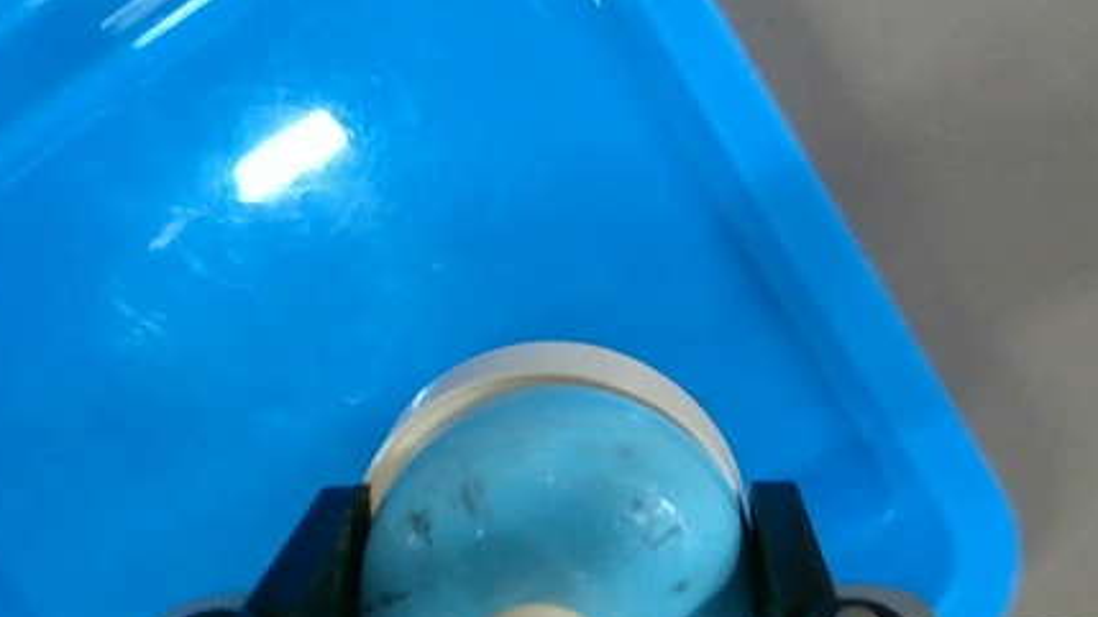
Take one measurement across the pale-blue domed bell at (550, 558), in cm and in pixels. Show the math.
True size ≈ 5.3 cm
Edge pixels: (364, 558), (748, 558)
Size in pixels = 748 - 364 = 384 px
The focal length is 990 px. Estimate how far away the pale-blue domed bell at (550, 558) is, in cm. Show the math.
Depth = focal length × true size / size in pixels = 990 × 5.3 / 384 = 13.7 cm
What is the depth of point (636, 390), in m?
0.149
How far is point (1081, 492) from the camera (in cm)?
26.1
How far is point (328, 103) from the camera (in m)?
0.262
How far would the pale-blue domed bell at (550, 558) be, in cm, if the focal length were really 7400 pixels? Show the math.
Depth = focal length × true size / size in pixels = 7400 × 5.3 / 384 = 102.1 cm
